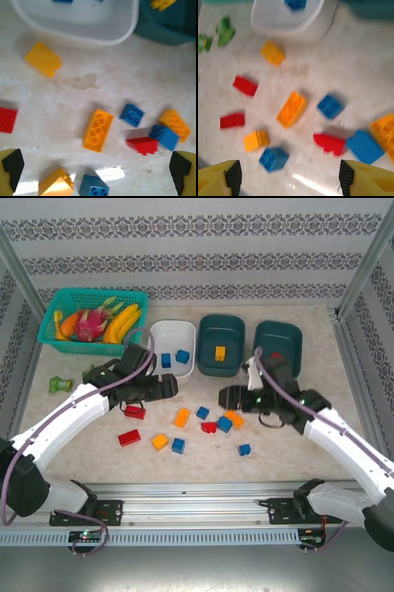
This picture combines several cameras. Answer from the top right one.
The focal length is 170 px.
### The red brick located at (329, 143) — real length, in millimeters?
I make the red brick located at (329, 143) about 44 millimeters.

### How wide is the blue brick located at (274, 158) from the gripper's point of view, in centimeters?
I'd say 4.7 centimeters.

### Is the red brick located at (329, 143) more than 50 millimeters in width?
no

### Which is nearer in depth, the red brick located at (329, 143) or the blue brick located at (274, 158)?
The red brick is in front.

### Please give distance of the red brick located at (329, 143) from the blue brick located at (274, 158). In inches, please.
About 3.9 inches, straight-line.

